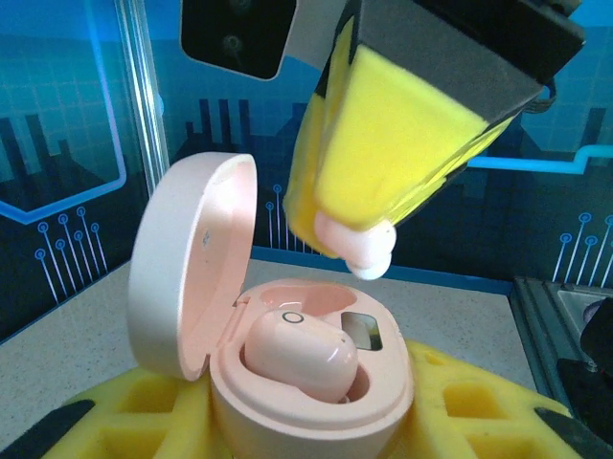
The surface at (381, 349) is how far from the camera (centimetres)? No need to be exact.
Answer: The camera is 7 cm from the surface at (381, 349).
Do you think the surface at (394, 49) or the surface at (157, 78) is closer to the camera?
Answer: Pretty sure it's the surface at (394, 49).
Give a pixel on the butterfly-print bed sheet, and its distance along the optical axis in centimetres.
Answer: This photo doesn't show any butterfly-print bed sheet.
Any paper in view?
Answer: no
